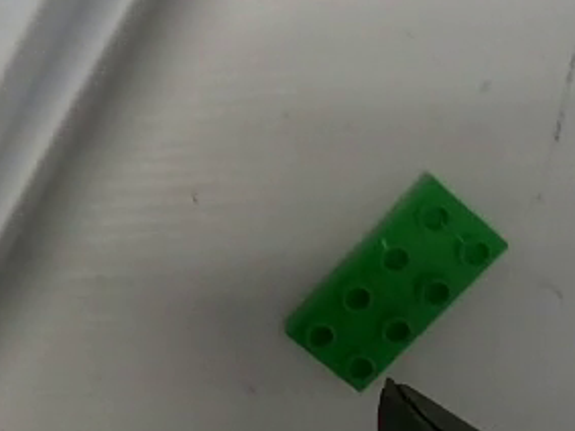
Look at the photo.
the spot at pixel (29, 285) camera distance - 9.7 inches
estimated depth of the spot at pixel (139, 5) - 8.8 inches
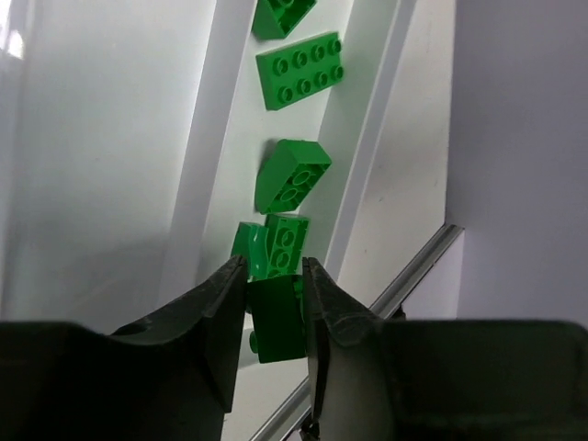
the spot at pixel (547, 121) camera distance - 16.2 inches
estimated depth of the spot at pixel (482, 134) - 18.4 inches
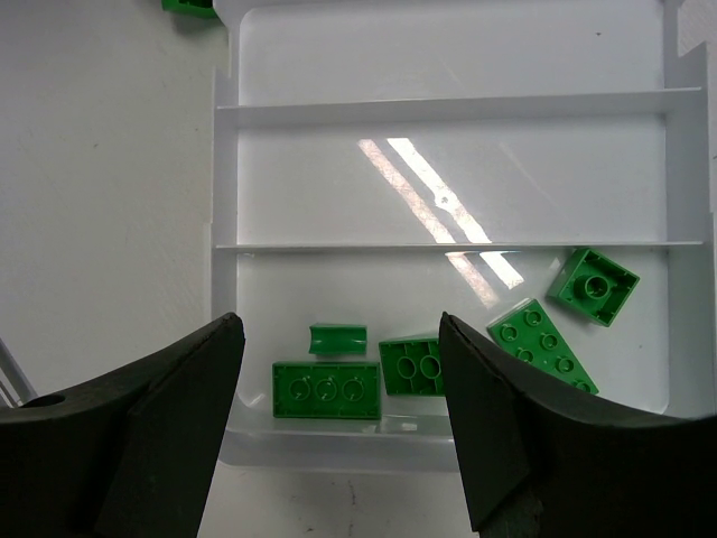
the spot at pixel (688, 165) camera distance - 9.3 inches
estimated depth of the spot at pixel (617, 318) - 10.1 inches
